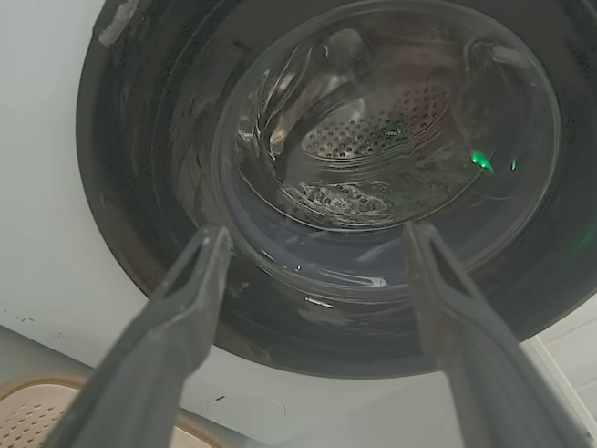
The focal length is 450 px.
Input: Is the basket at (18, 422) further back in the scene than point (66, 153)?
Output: Yes
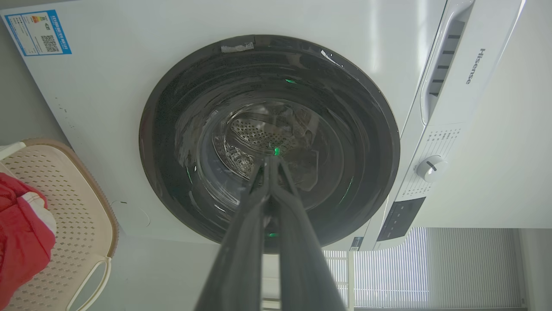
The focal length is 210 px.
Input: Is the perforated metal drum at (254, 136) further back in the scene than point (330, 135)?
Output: Yes
